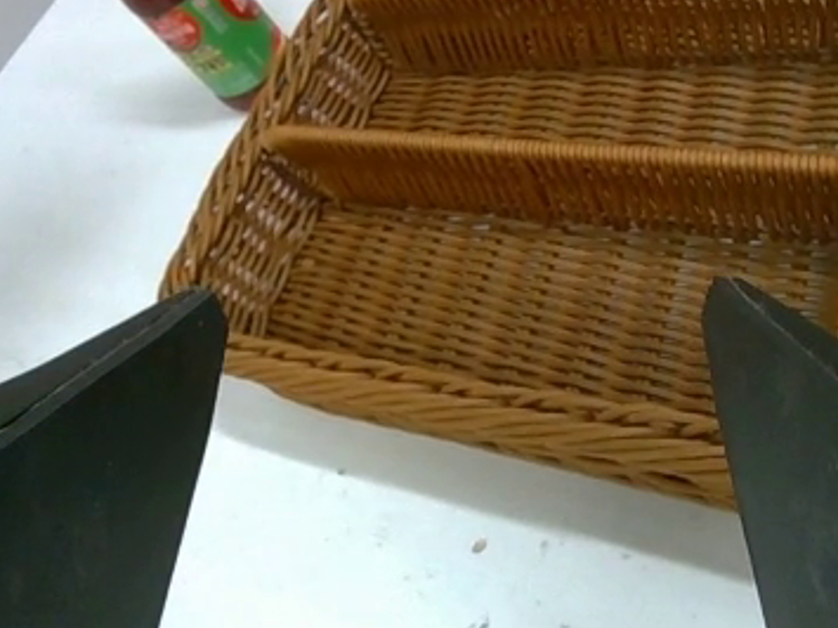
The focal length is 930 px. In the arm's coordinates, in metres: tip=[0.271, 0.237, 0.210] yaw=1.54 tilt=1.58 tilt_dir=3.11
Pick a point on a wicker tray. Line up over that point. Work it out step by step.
Wicker tray: pixel (485, 190)
Where the gripper would land: (737, 613)
Offset right in the image ≈ -0.066 m
Offset up in the image ≈ 0.162 m
Image right, in the arm's axes = (cos(yaw), sin(yaw)) = (cos(1.54), sin(1.54)) = (0.031, 1.000)
Image up, in the arm's axes = (-sin(yaw), cos(yaw)) = (-1.000, 0.031)
Move = offset right * image right + offset up * image up = -0.066 * (0.031, 1.000) + 0.162 * (-1.000, 0.031) = (-0.164, -0.061) m
New position = tip + move = (0.271, 0.237) + (-0.164, -0.061) = (0.107, 0.176) m
Distance to move = sqrt((-0.164)^2 + (-0.061)^2) = 0.175 m
Lined up to begin with (within 0.02 m)? 0.175 >= 0.02, so no
